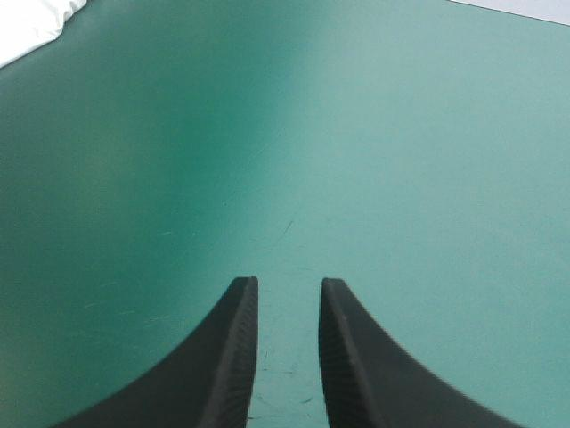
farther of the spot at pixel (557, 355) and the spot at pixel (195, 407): the spot at pixel (557, 355)
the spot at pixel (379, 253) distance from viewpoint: 404 millimetres
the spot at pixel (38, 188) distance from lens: 427 millimetres
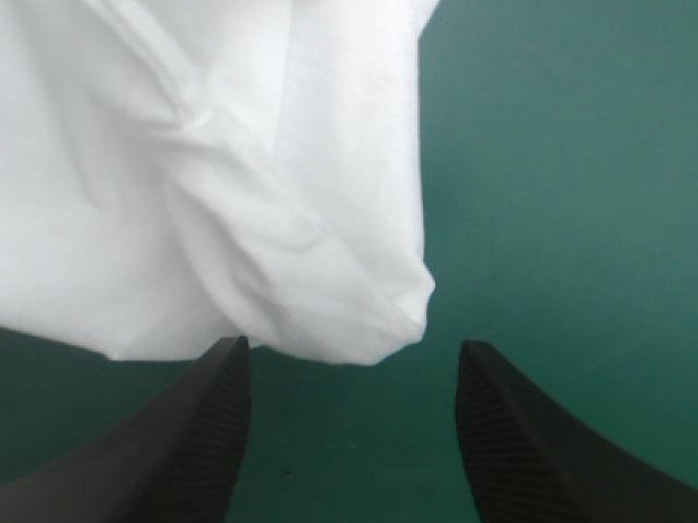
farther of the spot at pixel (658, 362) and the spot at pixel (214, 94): the spot at pixel (658, 362)
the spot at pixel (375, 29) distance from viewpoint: 155 millimetres
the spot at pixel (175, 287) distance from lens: 176 millimetres
